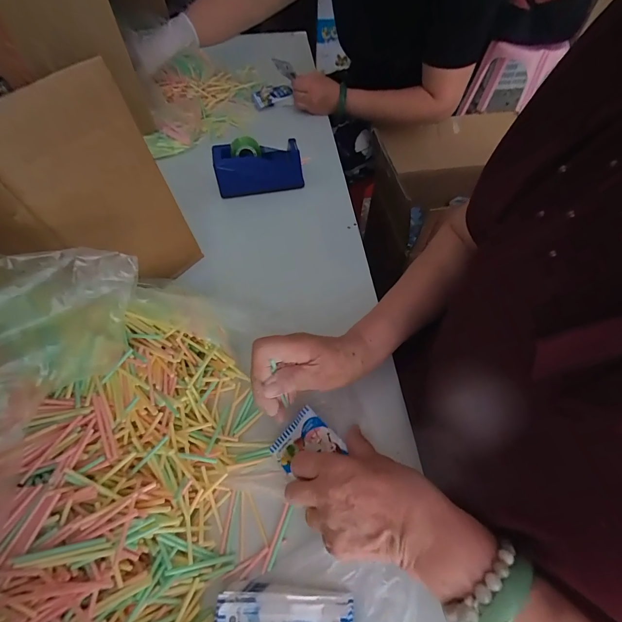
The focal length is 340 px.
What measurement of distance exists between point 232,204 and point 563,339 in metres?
0.53

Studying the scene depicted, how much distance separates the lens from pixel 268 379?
0.32 metres

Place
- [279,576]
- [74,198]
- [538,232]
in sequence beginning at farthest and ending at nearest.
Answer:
[74,198]
[279,576]
[538,232]

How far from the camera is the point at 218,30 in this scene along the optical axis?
0.74 meters

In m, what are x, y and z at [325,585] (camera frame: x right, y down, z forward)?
(0.013, 0.242, 0.298)

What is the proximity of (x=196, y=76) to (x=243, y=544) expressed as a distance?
3.091 ft

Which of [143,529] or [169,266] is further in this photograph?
[169,266]

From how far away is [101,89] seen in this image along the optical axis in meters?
0.29

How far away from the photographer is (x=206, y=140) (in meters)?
0.71

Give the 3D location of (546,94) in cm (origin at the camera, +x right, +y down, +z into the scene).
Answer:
(16.7, -15.3, 23.9)

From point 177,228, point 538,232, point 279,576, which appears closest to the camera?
point 538,232

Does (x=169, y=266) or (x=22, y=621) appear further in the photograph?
(x=169, y=266)

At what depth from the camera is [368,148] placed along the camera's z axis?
84.4cm

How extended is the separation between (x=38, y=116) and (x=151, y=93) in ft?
1.74

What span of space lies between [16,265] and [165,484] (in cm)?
22.9

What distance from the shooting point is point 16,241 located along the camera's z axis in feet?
1.07

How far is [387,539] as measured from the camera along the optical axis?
25.5 cm

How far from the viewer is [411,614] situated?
0.916ft

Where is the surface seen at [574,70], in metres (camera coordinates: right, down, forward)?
(0.171, -0.156, 0.219)

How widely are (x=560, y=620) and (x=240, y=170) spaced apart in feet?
2.00

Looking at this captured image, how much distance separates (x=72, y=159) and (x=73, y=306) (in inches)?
5.32

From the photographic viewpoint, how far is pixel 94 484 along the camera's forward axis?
0.28m

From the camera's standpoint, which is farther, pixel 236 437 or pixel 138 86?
pixel 138 86
